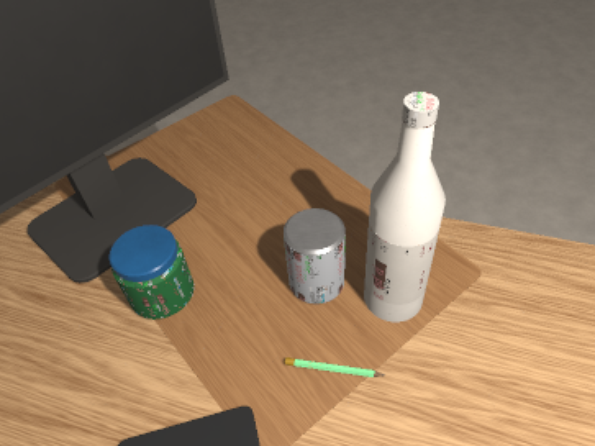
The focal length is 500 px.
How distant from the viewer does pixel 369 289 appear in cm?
61.4

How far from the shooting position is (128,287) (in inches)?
23.60

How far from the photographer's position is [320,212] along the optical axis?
0.613 meters

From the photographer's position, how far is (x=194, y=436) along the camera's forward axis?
0.542 m

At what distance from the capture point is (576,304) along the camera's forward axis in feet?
2.071

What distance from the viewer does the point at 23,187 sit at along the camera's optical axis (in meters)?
0.646

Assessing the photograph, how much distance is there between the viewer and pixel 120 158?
0.879 m

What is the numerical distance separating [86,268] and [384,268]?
0.420m

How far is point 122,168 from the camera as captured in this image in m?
0.846

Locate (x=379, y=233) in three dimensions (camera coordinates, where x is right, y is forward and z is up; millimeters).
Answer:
(86, 525, -12)

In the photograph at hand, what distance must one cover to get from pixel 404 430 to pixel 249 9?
2.470m

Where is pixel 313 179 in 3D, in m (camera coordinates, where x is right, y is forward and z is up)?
(0.027, 0.813, 0.070)

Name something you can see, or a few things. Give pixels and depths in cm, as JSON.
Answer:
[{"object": "pencil", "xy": [331, 368], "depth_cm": 58.5}, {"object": "can", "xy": [315, 254], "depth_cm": 57.5}]

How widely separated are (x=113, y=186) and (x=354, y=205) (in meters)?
0.367
